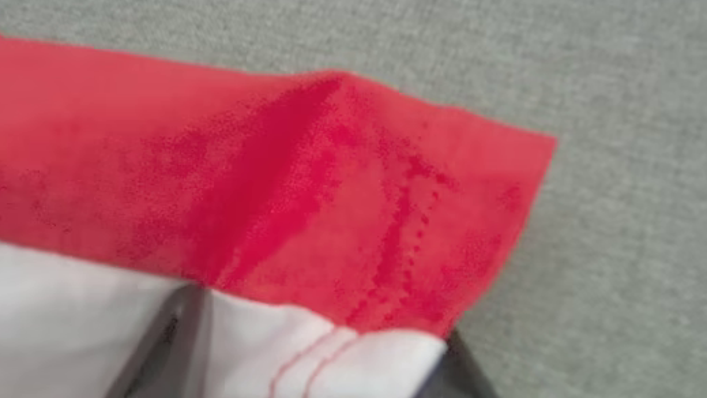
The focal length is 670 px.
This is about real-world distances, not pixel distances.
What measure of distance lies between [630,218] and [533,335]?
30 mm

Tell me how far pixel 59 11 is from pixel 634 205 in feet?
0.418

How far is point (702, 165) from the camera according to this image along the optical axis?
0.126m

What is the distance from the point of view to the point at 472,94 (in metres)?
0.136

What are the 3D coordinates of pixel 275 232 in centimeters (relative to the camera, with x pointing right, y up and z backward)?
(-1.3, -0.5, -10.8)

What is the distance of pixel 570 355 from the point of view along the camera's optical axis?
0.344 feet

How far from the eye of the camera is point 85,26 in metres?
0.147

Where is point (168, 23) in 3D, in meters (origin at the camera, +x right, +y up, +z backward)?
(-0.041, 0.038, -0.148)

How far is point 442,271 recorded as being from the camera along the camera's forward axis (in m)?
0.106

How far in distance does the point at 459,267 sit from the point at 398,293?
1.1cm

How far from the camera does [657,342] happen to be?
0.106m

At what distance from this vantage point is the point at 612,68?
141 millimetres

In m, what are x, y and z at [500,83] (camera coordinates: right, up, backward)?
(0.029, 0.023, -0.138)

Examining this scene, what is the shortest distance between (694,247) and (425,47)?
65mm

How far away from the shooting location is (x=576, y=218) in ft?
0.392

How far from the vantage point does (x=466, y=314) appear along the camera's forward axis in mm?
109
